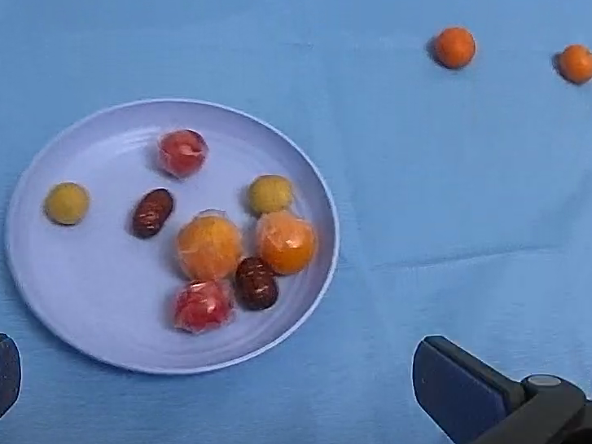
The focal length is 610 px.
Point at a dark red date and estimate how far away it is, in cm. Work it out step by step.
Pixel: (155, 206)
Opposite edges: (137, 236), (166, 190)
Apparent span = √((166 - 137)² + (236 - 190)²) = 54 px
Real span ≈ 3.4 cm
Distance from the camera = focal length × real span / apparent span = 610 × 3.4 / 54 = 38.4 cm
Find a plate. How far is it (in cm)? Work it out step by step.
Pixel: (105, 287)
Opposite edges: (6, 236), (337, 236)
Apparent span = 337 - 6 = 331 px
Real span ≈ 19.8 cm
Distance from the camera = focal length × real span / apparent span = 610 × 19.8 / 331 = 36.5 cm
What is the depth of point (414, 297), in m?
0.359
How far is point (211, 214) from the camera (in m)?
0.345
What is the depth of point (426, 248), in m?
0.385
